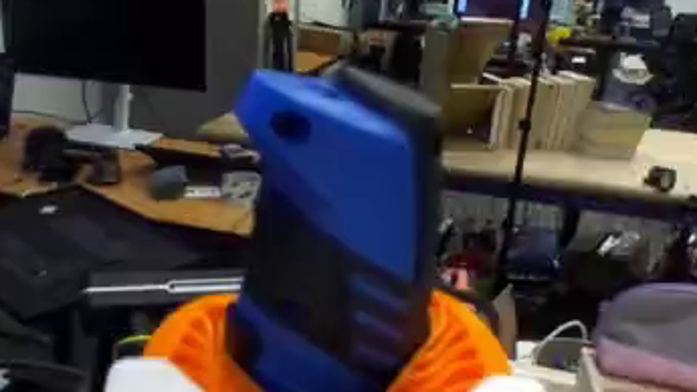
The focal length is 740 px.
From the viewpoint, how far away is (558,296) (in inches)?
104.39

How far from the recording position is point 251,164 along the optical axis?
63.55 inches

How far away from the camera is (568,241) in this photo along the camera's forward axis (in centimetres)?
319.9

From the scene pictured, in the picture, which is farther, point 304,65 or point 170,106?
point 304,65

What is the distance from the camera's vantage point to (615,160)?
230.2 centimetres

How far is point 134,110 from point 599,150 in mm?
1498

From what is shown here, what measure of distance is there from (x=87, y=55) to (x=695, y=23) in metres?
4.005

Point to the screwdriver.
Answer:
(336, 235)

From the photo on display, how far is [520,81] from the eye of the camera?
2.346 meters

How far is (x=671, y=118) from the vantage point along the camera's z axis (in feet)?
14.315

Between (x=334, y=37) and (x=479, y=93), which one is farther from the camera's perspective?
(x=334, y=37)

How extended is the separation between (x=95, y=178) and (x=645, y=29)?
4.130 meters

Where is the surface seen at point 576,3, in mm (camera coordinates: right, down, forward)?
(1348, -1140, 4537)

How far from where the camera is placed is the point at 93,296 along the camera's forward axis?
26.9 cm

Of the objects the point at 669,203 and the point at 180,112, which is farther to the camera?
the point at 180,112

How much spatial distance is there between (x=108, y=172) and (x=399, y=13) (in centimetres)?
259.7

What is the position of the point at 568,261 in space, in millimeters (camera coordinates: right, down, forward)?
(754, 228, 2569)

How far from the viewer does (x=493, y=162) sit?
84.92 inches
